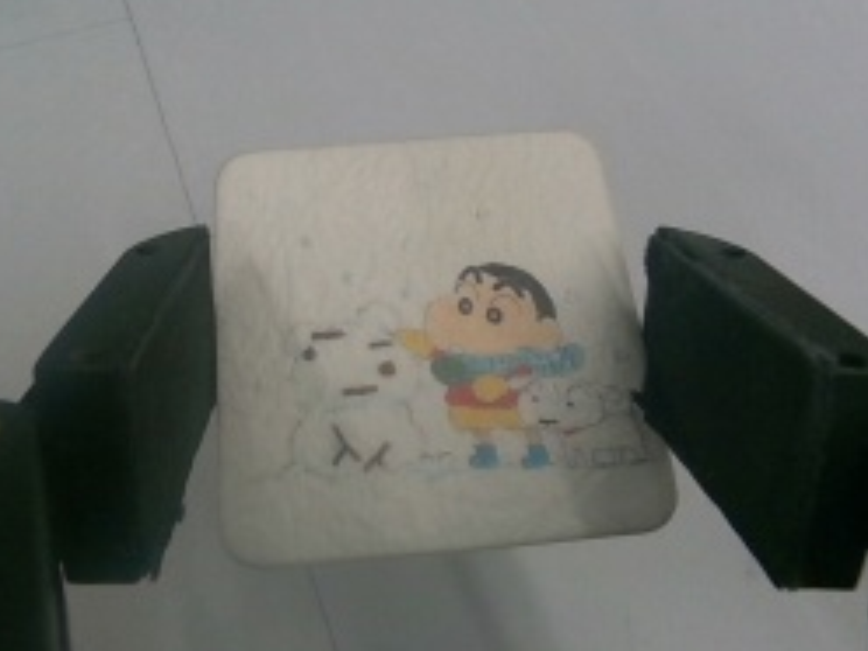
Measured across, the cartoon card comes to 4.8 centimetres.
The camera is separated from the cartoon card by 8.2 centimetres.
